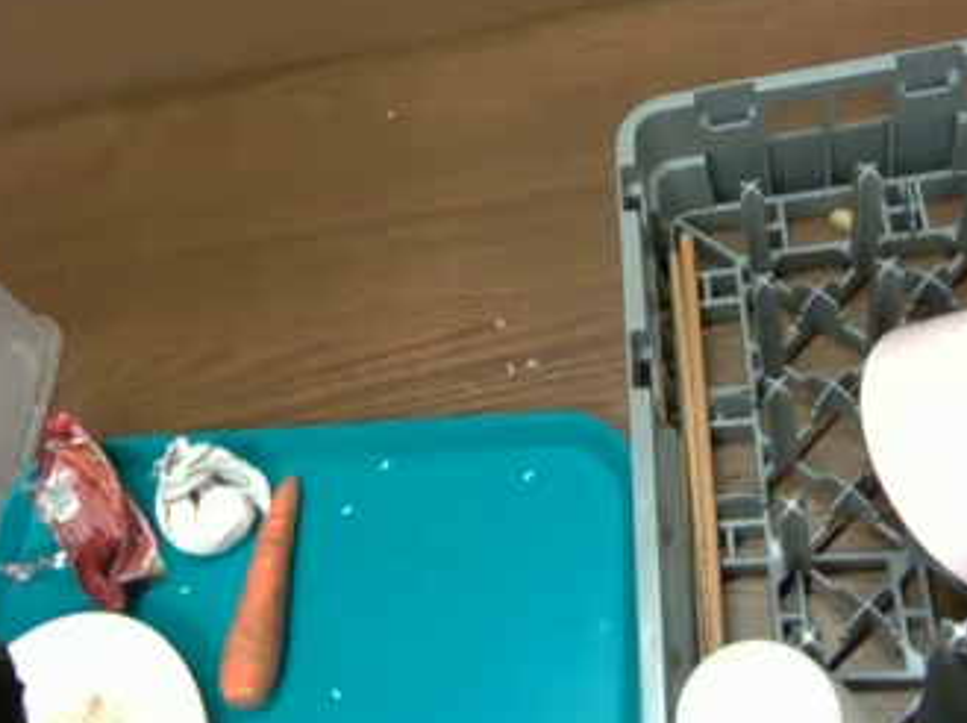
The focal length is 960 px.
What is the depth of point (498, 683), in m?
0.47
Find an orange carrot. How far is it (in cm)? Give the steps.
Position in the image: (257, 639)
Endpoints: (243, 705), (289, 478)
Span in the image = sqrt((289 - 243)^2 + (705 - 478)^2) = 232 px
True span ≈ 12.6 cm
Distance from the camera = focal length * true span / span in the image = 960 * 12.6 / 232 = 52.1 cm
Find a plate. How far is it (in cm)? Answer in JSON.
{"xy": [92, 653], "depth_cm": 53.5}
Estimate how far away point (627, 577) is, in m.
0.47
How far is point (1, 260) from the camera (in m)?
0.76
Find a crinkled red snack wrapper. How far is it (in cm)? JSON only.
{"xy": [86, 506], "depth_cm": 58.7}
